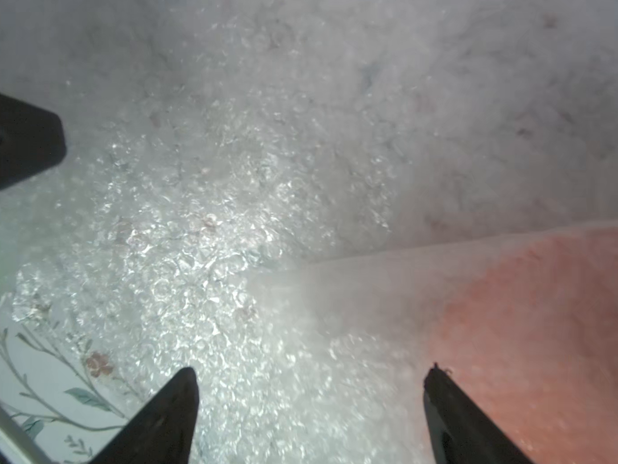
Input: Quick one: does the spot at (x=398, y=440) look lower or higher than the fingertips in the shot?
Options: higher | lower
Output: lower
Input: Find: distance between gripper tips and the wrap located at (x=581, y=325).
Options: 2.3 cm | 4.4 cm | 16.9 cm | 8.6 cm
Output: 16.9 cm
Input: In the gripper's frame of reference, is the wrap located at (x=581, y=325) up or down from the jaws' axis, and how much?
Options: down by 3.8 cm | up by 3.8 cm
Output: down by 3.8 cm
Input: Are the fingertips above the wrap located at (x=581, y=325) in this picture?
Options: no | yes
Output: no
